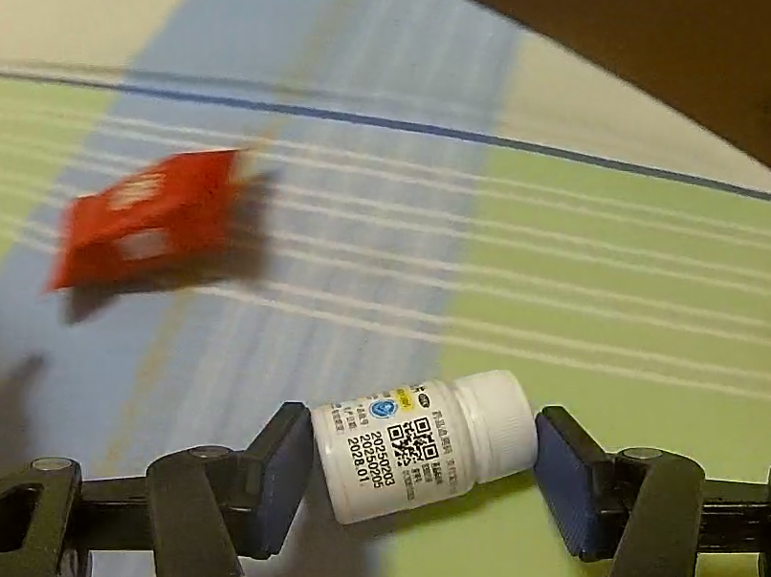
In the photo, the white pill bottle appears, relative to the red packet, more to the right.
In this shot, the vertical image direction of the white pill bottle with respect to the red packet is down.
